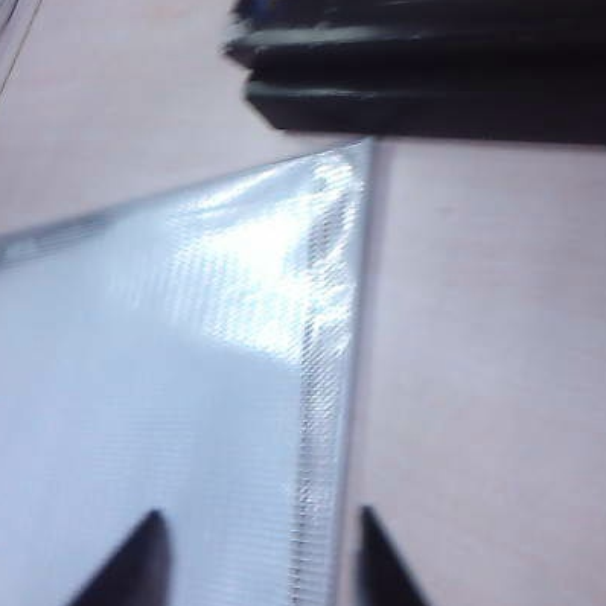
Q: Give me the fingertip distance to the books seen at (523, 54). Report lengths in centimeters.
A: 16.7
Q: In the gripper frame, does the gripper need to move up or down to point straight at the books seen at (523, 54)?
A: up
